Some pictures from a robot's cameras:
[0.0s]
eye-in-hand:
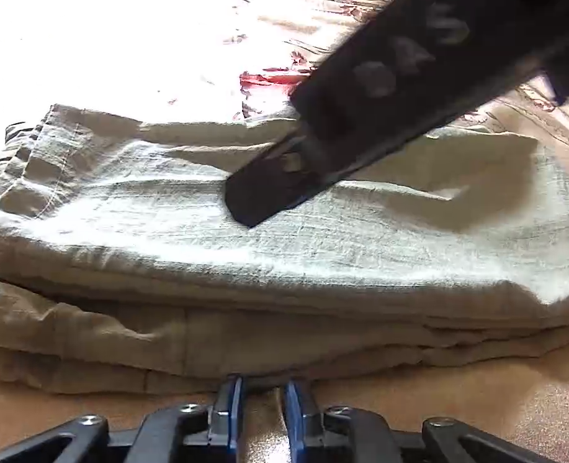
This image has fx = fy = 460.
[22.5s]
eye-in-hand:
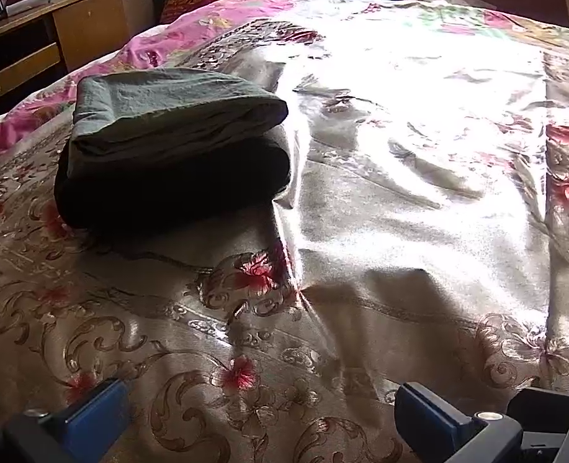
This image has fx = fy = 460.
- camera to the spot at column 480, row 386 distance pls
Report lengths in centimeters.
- Around 24.1 centimetres
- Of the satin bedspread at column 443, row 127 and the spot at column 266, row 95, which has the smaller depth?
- The spot at column 266, row 95
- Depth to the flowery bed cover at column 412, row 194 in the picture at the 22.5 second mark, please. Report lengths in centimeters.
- Around 40.1 centimetres
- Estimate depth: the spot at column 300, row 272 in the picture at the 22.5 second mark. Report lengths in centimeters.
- Around 32.8 centimetres
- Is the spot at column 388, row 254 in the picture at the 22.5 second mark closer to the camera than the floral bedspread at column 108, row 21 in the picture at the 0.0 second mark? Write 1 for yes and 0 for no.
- 1
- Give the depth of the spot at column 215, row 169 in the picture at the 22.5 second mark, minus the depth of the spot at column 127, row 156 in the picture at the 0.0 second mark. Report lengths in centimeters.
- 16.8 centimetres
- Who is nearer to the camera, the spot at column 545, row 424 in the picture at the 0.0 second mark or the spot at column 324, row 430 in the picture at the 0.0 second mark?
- The spot at column 324, row 430 in the picture at the 0.0 second mark
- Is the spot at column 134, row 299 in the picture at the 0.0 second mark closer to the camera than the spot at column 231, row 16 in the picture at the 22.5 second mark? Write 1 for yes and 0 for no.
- 1
